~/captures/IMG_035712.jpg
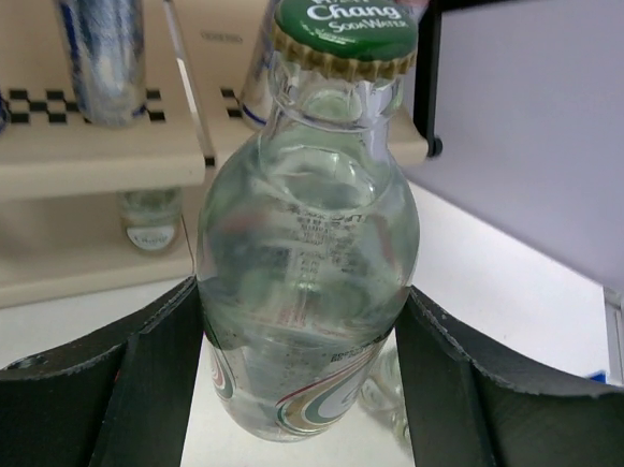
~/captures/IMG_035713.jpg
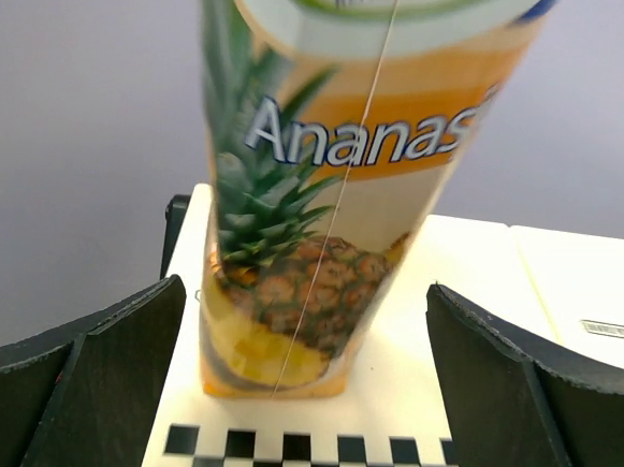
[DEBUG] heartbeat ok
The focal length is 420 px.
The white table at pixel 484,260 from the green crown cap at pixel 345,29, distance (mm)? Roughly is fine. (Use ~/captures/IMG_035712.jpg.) The distance is about 712 millimeters.
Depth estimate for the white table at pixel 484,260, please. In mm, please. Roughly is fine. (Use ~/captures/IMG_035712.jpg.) 719 millimeters, roughly.
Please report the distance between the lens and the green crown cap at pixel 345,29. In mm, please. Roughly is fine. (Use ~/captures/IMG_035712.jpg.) 76 millimeters.
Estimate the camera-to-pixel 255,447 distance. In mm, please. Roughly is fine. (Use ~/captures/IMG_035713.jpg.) Maybe 177 millimeters.
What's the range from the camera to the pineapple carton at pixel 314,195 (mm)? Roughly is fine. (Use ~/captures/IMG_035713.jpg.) I'd say 94 millimeters.
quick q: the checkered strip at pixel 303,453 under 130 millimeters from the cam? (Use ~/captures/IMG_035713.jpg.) no
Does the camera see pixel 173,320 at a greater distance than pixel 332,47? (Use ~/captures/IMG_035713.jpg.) yes
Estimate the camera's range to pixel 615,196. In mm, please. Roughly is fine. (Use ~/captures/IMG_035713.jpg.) About 361 millimeters.
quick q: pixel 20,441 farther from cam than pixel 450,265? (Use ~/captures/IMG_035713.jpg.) no
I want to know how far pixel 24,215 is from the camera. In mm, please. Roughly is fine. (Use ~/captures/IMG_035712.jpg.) Close to 475 millimeters.
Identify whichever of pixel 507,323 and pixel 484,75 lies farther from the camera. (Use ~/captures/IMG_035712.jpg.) The farther one is pixel 507,323.
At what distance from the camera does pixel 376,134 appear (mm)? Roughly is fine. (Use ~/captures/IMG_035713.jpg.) Looks like 82 millimeters.
